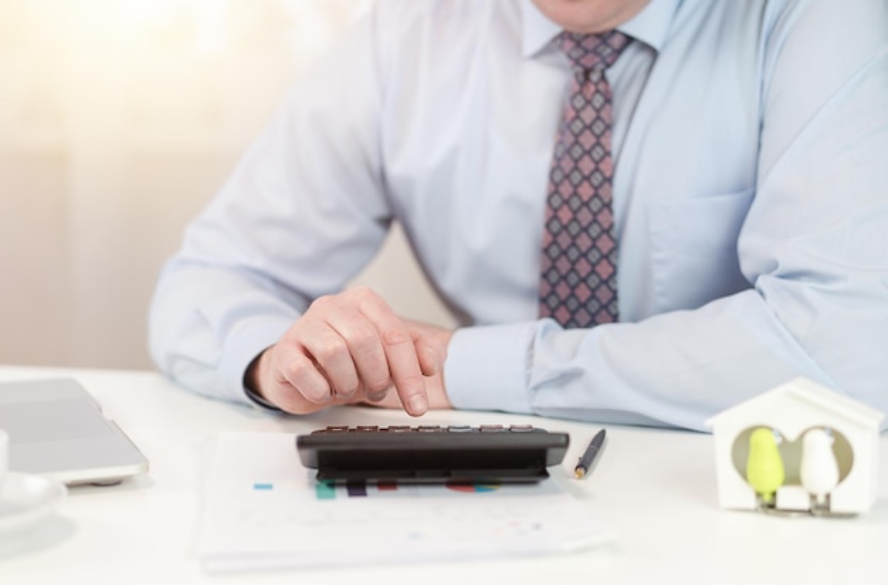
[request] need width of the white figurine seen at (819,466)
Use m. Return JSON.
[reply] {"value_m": 0.021}
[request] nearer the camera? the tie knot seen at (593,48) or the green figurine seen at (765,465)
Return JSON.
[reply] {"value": "green figurine"}
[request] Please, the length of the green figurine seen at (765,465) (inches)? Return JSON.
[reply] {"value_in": 1.7}
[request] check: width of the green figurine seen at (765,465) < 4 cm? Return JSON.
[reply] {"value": true}
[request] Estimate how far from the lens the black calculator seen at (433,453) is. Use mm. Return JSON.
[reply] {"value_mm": 1070}
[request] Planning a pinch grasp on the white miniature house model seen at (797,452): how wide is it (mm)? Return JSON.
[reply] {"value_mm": 91}
